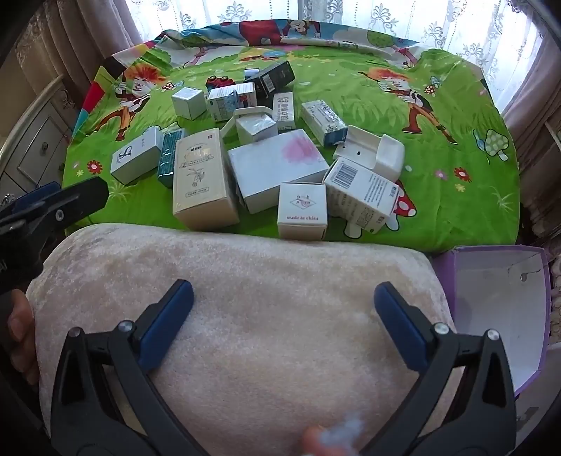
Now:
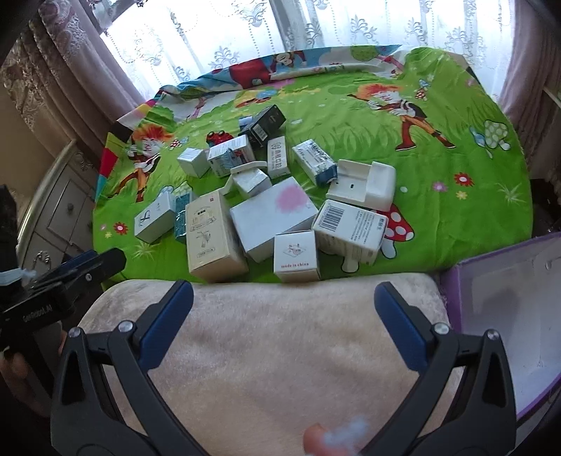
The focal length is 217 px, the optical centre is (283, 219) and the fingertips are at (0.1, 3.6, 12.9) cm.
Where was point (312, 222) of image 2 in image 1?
[324, 177]
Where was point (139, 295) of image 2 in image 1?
[109, 238]
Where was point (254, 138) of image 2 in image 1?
[261, 87]
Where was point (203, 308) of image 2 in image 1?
[191, 256]
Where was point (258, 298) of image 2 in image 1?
[260, 250]
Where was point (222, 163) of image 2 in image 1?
[222, 106]
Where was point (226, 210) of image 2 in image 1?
[224, 151]
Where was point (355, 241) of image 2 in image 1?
[368, 203]
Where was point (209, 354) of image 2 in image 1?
[203, 318]
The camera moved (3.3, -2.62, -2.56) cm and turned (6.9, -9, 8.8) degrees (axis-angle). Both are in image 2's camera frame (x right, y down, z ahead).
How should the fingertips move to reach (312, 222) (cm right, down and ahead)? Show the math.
In image 1: (324, 177)
Lens distortion: small
Corrected for the turn = (324, 177) rotated by (-6.9, 9, -8.8) degrees = (354, 194)
Parallax in x = 354 - 312 = 42 px
Pixels from centre = 354 - 283 = 71 px
Depth = (focal length * move right - pixels from centre * move ahead) / parallax = (217 * 3.3 - 71 * (-2.56)) / 42 = (716.1 - (-181.76)) / 42 = 897.86 / 42 = 21.4 cm
Right of the camera = (x - centre x) * depth / focal length = (312 - 283) * 21.4 / 217 = 2.9 cm
Down from the camera = (y - centre y) * depth / focal length = (222 - 219) * 21.4 / 217 = 0.3 cm
Offset = (right, down, depth) - fingertips = (2.9, 0.3, 21.4) - (0.1, 3.6, 12.9) = (2.8, -3.3, 8.5) cm
Would closing now pinch that exact spot? no
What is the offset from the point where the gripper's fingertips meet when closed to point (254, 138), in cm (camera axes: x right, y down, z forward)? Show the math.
In image 1: (261, 87)
Lens distortion: too large to triangulate
Depth by eye ~ 32.7 cm
Right of the camera ~ -4.7 cm
Down from the camera ~ -12.9 cm
Offset = (right, down, depth) - fingertips = (-4.7, -12.9, 32.7) - (0.1, 3.6, 12.9) = (-4.8, -16.5, 19.8) cm
Would closing now pinch that exact spot? no
